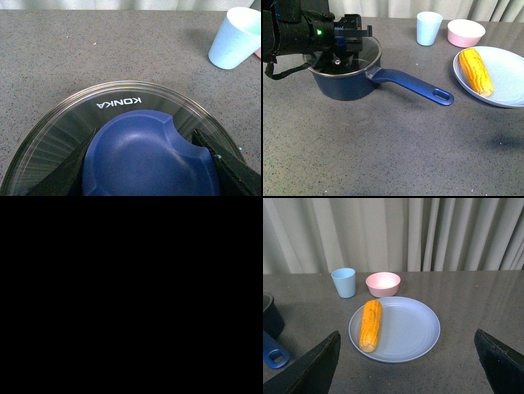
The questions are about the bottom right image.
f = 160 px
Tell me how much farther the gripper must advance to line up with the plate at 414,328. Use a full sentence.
The forward distance from the fingertips along the approach axis to the plate at 414,328 is 24.8 cm.

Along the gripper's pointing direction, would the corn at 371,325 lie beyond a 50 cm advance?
No.

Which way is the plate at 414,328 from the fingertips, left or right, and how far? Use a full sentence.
The horizontal offset in the image from the tool tip to the plate at 414,328 is 4.4 cm right.

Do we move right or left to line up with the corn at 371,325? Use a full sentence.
Relative to my fingers, the corn at 371,325 is on my left.

